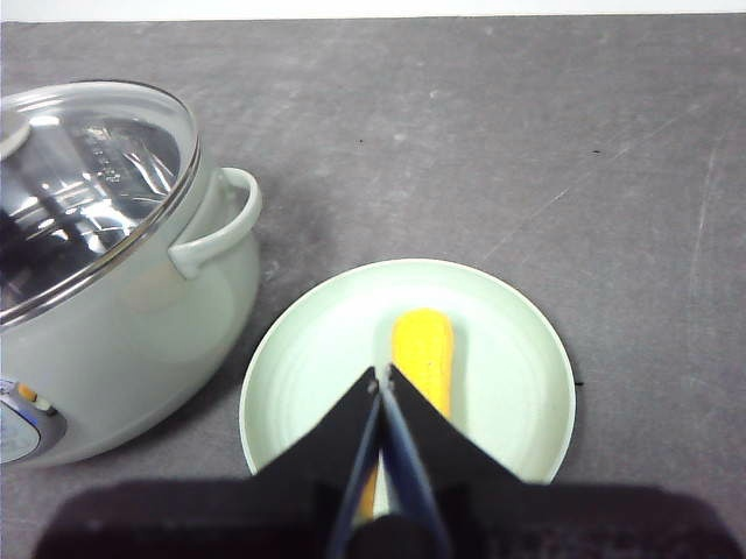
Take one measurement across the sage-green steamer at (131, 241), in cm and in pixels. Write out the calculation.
Actual size ≈ 24.8 cm
Edge pixels: (131, 83), (131, 439)
Size in pixels = 439 - 83 = 356 px
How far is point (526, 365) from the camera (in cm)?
33.7
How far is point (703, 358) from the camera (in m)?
0.333
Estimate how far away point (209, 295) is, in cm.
31.5
